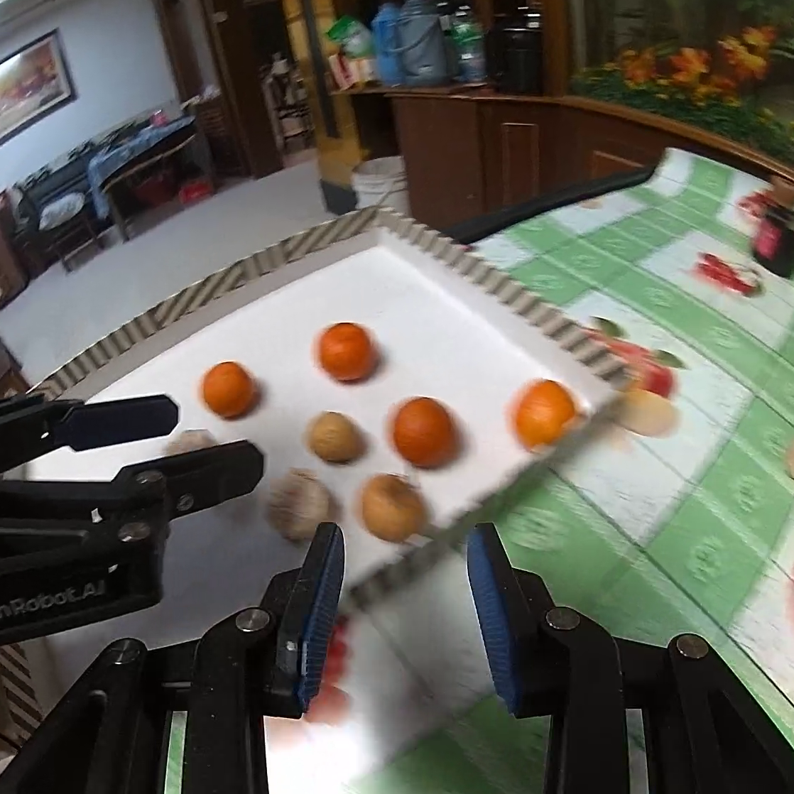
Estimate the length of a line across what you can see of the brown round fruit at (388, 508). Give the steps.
Actual span ≈ 2.6 cm
Opposite edges: (360, 508), (425, 508)
Apparent span = 425 − 360 = 65 px
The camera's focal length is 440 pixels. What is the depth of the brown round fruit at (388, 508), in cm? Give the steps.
Distance = focal length × actual span / apparent span = 440 × 2.6 / 65 = 17.6 cm
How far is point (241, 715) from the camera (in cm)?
5.2
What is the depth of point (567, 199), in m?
0.372
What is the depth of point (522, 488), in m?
0.179
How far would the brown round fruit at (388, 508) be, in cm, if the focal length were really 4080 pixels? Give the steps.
Distance = focal length × actual span / apparent span = 4080 × 2.6 / 65 = 163.2 cm
